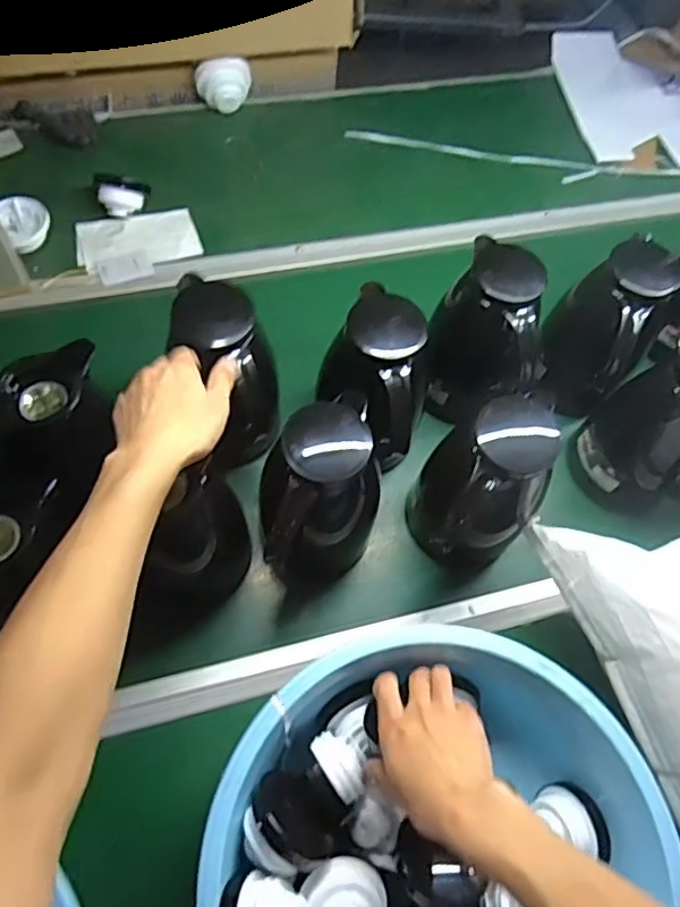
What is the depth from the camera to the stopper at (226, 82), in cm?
102.7
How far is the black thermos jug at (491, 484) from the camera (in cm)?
66.8
